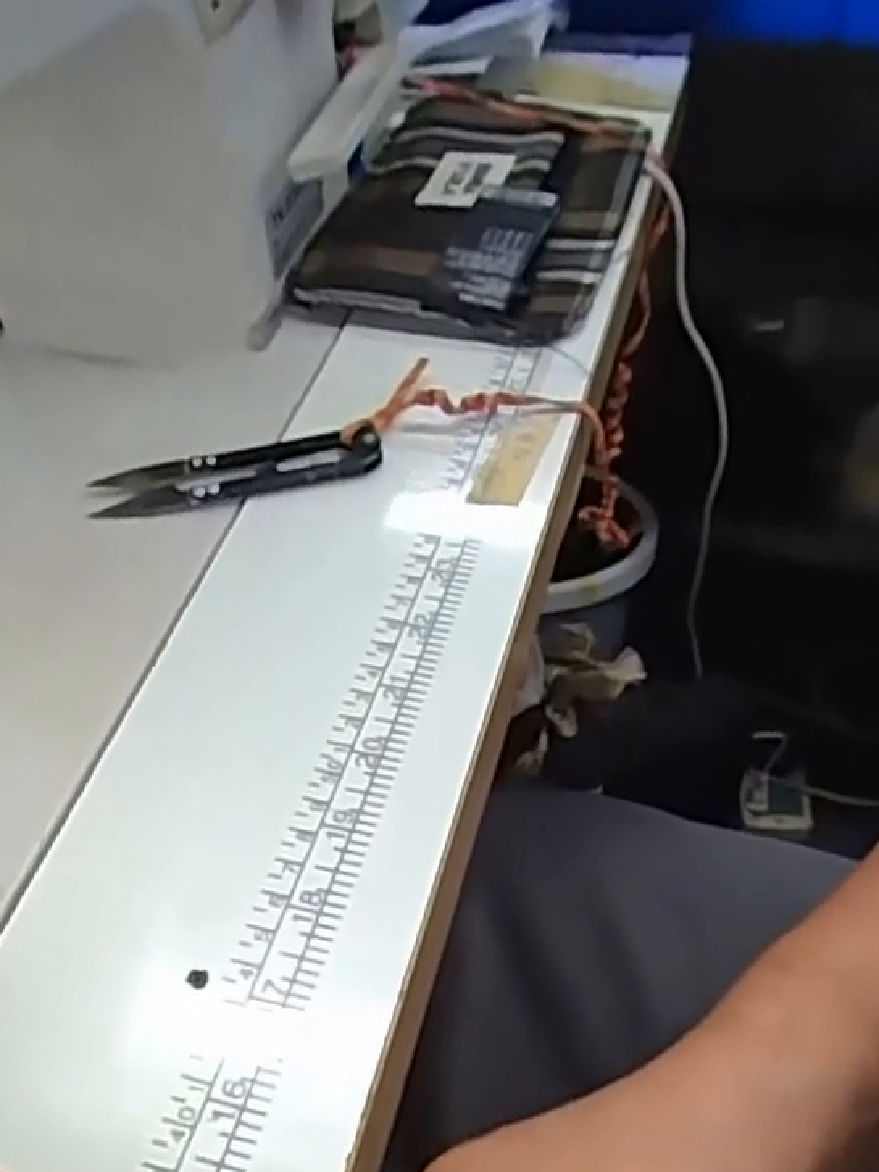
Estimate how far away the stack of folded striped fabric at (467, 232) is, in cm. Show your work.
Edge pixels: (332, 209), (611, 258)
Physical span ≈ 12.8 cm
Span in the image = √((611 − 332)² + (258 − 209)²) = 283 px
Focal length ≈ 1140 px
Depth = focal length × physical span ÷ span in the image = 1140 × 12.8 ÷ 283 = 51.6 cm
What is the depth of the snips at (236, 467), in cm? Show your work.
Edge pixels: (92, 513), (383, 454)
Physical span ≈ 10.6 cm
Span in the image = √((383 − 92)² + (513 − 454)²) = 297 px
Depth = focal length × physical span ÷ span in the image = 1140 × 10.6 ÷ 297 = 40.7 cm
